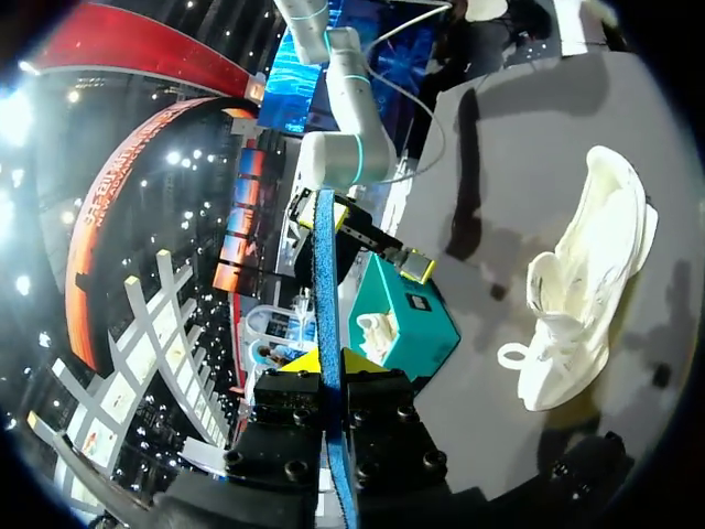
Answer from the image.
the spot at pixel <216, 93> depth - 3.83 m.
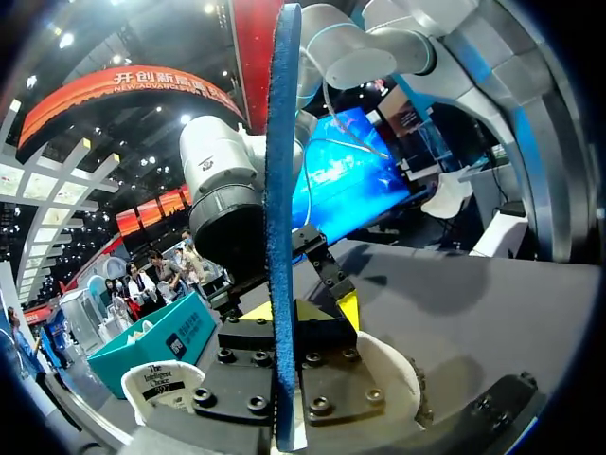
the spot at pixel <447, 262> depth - 0.29 m.
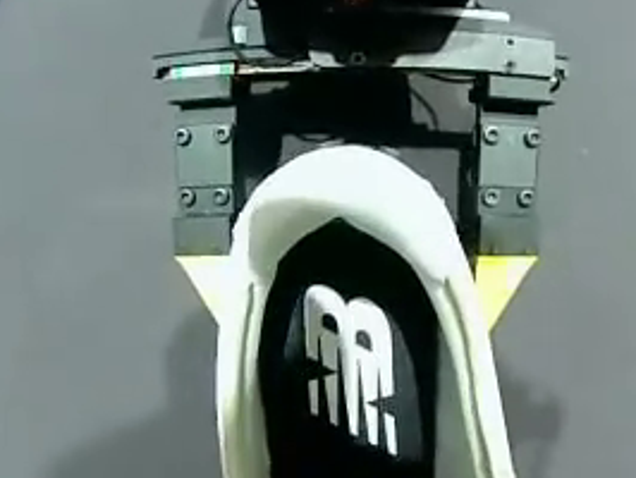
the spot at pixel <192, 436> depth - 0.21 m.
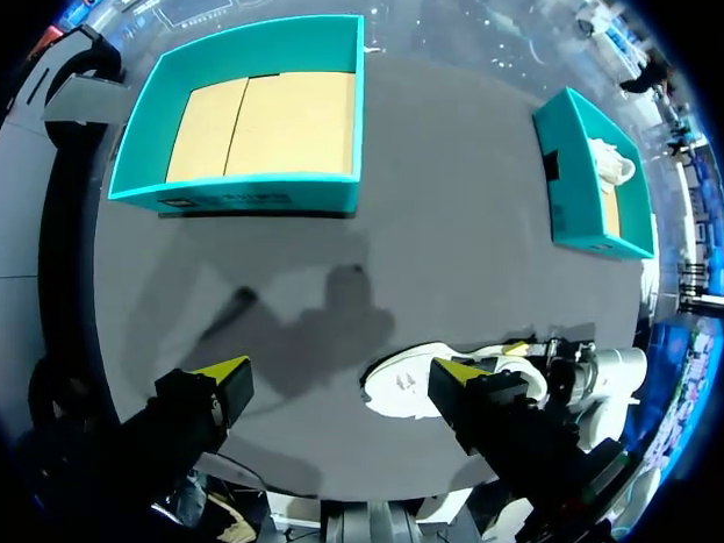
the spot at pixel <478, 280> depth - 0.38 m.
